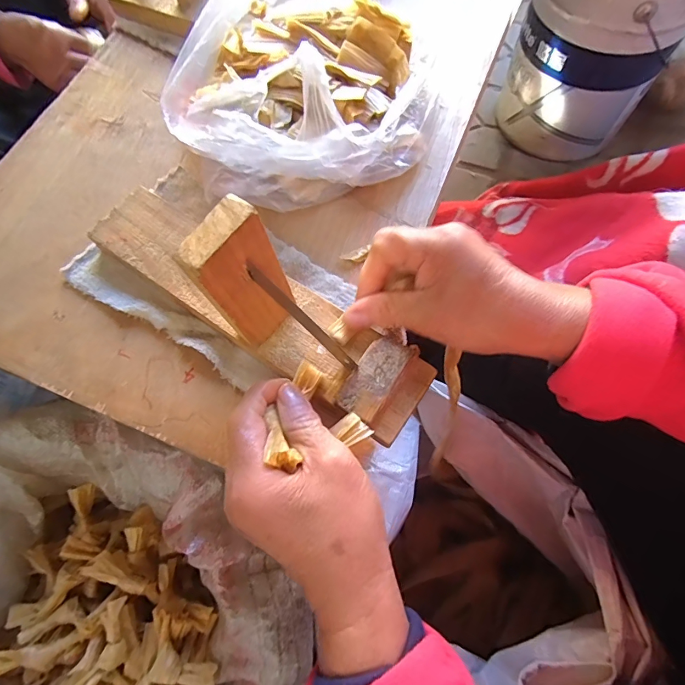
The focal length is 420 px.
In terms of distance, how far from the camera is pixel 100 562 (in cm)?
34.7

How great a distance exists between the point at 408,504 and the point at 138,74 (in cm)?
51.4

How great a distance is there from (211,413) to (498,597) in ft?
1.585

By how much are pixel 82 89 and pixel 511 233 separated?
2.189 ft

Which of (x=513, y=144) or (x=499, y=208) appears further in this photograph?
(x=513, y=144)

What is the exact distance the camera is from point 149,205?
32.8cm

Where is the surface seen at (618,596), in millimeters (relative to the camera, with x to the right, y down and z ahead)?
(236, 218, 355)

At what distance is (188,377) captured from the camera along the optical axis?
11.66 inches

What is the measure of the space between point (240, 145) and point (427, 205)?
153 millimetres

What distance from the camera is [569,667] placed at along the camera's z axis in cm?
36.4

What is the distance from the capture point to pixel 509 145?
0.957 meters

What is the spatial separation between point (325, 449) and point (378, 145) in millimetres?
220

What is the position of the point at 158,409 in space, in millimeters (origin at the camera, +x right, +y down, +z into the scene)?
(-128, 47, 288)

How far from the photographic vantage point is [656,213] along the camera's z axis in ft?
1.939

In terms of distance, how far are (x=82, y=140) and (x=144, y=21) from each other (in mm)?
164

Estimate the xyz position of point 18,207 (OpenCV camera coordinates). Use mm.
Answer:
(-284, -118, 365)

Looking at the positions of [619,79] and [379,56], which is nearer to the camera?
[379,56]

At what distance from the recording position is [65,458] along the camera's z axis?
14.13 inches

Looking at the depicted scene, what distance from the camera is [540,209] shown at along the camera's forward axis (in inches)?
29.93

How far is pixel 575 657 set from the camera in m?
0.366

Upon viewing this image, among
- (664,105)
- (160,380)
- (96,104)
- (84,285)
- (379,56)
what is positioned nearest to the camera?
(160,380)

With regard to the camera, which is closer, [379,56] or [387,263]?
[387,263]

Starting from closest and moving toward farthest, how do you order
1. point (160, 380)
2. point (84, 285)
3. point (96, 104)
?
point (160, 380) → point (84, 285) → point (96, 104)
